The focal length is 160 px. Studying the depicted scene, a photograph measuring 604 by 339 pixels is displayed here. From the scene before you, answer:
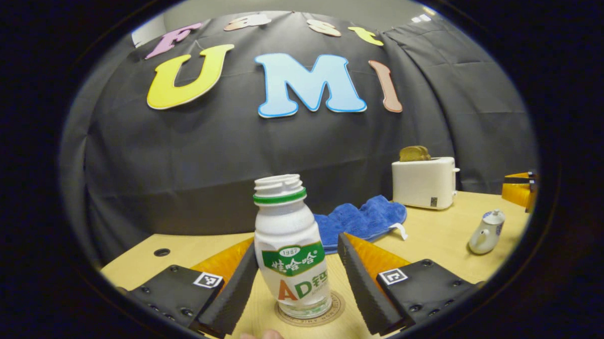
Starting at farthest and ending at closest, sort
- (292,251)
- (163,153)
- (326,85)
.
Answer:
1. (326,85)
2. (163,153)
3. (292,251)

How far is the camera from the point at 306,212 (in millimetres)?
114

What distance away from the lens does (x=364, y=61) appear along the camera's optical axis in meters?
0.509

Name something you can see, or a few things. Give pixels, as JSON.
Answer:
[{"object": "water bottle", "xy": [291, 258]}, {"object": "coaster", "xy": [336, 309]}]

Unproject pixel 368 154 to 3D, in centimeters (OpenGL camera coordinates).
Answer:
(22.6, 5.5, -50.7)

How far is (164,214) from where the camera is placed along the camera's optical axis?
0.360 metres

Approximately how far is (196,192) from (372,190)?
0.561m

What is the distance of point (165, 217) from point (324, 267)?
533 mm

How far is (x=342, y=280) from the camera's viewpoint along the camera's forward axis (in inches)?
8.67

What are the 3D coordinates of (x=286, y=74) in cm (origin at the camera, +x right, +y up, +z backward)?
(-4.7, 35.1, -43.3)

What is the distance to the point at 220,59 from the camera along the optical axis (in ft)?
1.251

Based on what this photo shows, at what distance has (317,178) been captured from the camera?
46.8 cm

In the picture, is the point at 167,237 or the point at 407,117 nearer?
the point at 167,237

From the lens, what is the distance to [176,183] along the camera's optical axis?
0.368m

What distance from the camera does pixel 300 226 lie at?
0.348 ft

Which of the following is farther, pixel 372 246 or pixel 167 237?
pixel 167 237

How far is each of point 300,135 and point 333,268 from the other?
0.390 m

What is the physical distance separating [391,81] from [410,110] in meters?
0.172
